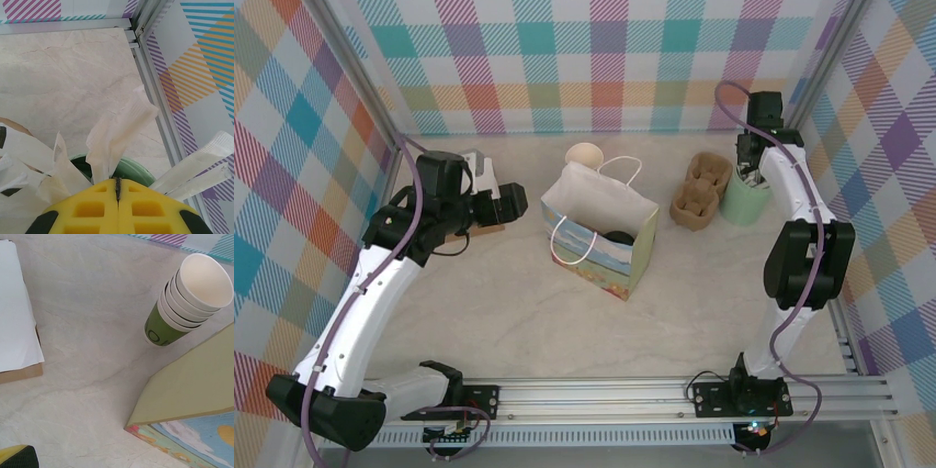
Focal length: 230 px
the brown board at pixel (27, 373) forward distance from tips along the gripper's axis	22 centimeters.
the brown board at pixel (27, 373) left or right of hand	Left.
